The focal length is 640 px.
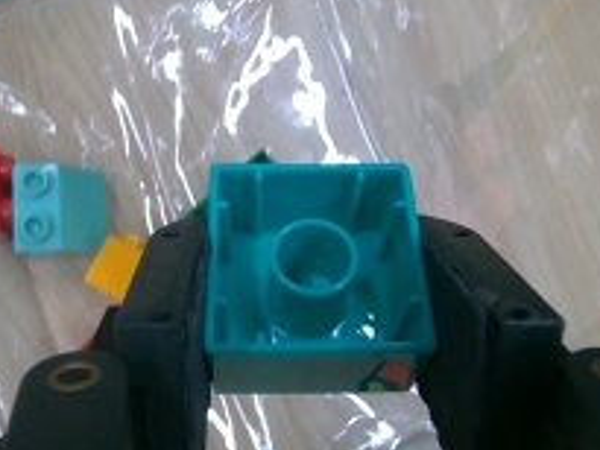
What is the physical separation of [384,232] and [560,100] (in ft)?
0.800

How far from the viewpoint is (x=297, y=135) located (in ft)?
0.911

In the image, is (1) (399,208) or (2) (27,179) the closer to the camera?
(1) (399,208)

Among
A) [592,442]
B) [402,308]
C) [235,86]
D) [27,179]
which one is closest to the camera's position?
[592,442]

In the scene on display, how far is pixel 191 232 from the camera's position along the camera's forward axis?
0.098 metres

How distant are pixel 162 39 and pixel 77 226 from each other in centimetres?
9.3

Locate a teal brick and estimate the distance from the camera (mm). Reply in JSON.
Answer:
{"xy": [317, 273], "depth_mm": 107}

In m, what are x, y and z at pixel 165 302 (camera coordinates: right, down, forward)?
(-0.016, 0.009, 0.076)

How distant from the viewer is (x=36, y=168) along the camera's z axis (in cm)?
21.6

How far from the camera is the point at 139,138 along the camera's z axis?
0.852 feet

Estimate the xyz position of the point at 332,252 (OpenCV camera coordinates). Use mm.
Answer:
(5, 4, 100)

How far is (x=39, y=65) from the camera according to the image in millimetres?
253

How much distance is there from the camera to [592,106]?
32.1 centimetres

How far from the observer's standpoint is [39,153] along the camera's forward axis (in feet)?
0.815

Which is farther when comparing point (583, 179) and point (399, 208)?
point (583, 179)

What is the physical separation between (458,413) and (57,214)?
0.173 meters

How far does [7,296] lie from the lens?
23.8cm

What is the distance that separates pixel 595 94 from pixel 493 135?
0.062m
